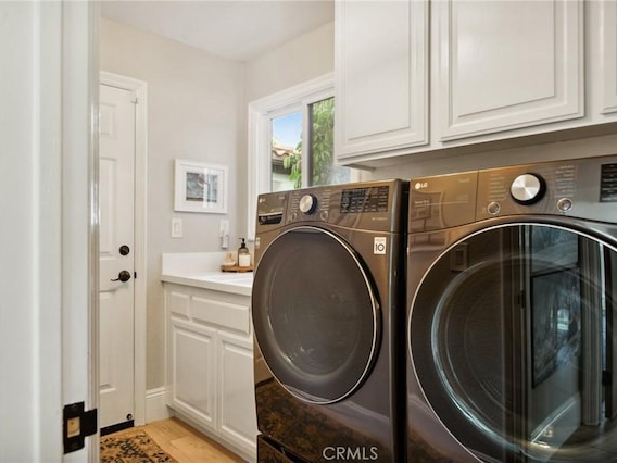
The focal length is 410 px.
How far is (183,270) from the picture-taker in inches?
107

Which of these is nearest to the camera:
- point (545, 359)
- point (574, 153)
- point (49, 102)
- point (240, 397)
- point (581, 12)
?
point (49, 102)

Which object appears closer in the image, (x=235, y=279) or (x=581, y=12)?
(x=581, y=12)

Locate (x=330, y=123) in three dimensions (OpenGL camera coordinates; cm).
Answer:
(14, 67, -258)

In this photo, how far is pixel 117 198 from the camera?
248 cm

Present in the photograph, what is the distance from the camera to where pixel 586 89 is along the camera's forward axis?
3.87ft

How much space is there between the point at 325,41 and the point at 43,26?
225 centimetres

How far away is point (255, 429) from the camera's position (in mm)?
1919

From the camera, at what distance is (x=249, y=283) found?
7.02ft

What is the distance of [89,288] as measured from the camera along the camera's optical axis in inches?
18.5

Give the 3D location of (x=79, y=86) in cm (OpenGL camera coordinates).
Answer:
(-26, 16, -46)

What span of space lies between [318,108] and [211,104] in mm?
813

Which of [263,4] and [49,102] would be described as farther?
[263,4]

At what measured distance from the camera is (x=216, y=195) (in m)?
2.92

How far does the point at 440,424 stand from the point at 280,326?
621mm

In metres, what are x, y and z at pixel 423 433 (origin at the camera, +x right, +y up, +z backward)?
(0.30, -0.53, -1.09)

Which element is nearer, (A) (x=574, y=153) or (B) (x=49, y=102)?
(B) (x=49, y=102)

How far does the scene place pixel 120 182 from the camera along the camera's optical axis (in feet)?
8.16

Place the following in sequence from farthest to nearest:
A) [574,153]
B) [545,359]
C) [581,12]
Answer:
1. [574,153]
2. [581,12]
3. [545,359]

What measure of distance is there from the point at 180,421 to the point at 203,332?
0.74 meters

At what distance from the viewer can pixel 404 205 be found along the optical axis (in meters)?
1.19

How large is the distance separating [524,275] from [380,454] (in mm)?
649

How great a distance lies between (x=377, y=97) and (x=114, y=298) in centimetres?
192
